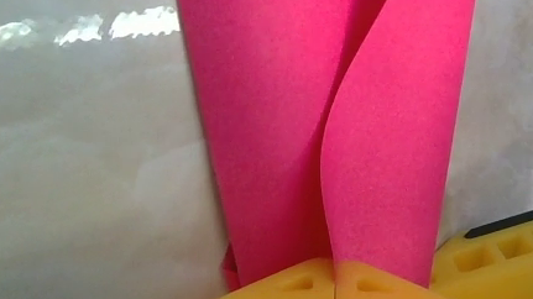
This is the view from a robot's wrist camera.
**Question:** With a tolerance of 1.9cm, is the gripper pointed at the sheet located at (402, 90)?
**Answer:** no

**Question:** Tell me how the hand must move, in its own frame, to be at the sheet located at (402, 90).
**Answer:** 1.3cm to the right, 3.3cm up and 1.7cm forward

